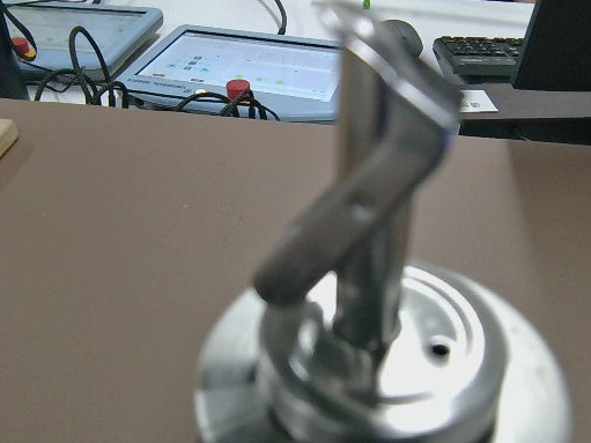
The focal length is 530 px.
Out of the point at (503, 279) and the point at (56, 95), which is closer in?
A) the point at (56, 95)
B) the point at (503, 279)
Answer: B) the point at (503, 279)
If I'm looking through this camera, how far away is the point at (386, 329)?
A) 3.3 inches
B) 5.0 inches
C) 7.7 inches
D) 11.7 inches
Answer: C) 7.7 inches
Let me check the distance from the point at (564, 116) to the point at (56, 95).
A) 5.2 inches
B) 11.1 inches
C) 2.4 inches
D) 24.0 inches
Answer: D) 24.0 inches
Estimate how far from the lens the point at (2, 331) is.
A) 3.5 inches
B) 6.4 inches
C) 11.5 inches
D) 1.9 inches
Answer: C) 11.5 inches
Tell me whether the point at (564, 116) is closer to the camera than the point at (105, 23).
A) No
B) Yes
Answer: B) Yes
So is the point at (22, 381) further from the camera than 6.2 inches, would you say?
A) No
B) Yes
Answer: B) Yes
